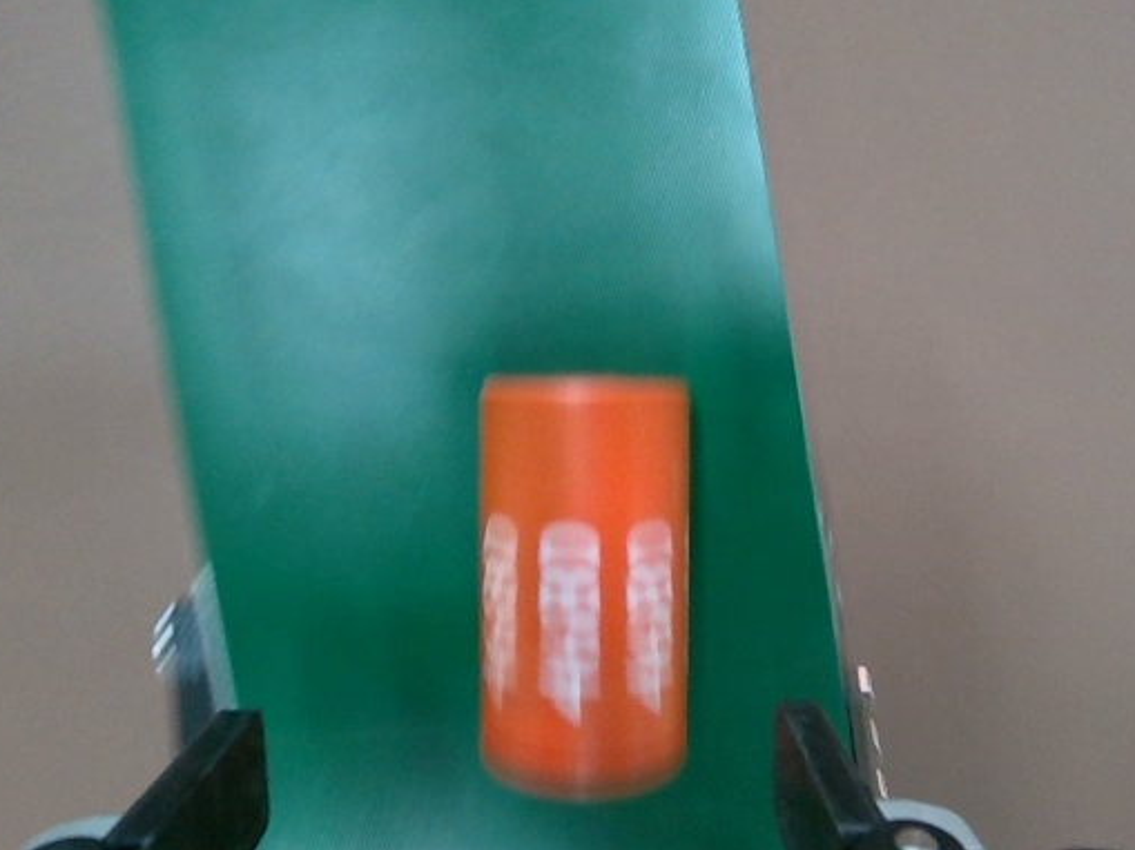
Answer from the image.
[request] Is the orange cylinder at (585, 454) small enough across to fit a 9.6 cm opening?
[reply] yes
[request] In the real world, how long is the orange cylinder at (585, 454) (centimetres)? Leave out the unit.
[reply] 9.0
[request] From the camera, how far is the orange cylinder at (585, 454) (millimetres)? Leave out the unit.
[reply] 181
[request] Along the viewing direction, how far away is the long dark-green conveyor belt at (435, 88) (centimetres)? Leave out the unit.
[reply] 20.1
